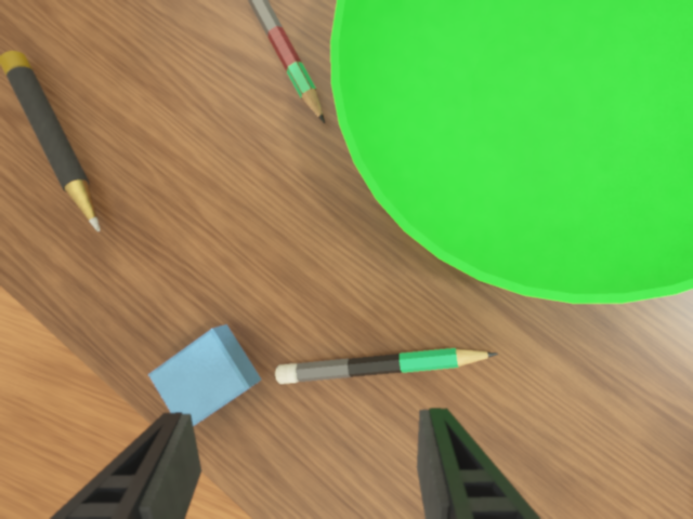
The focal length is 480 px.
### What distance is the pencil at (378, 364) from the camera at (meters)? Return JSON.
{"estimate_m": 0.211}

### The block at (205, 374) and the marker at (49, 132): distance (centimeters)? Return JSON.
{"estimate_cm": 14.7}

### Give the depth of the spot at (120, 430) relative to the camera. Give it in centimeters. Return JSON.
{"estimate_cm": 24.4}

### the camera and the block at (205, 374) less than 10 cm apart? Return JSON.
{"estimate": false}

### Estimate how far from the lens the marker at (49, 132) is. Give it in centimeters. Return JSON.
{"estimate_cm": 24.0}

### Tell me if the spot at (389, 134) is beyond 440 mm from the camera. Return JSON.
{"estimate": false}

